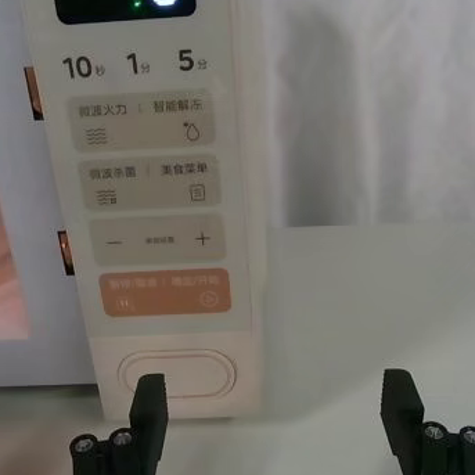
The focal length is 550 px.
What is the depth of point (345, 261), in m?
0.452
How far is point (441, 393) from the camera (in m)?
0.304
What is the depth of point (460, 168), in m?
0.585
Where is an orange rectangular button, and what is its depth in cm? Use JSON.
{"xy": [198, 290], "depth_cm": 24.8}
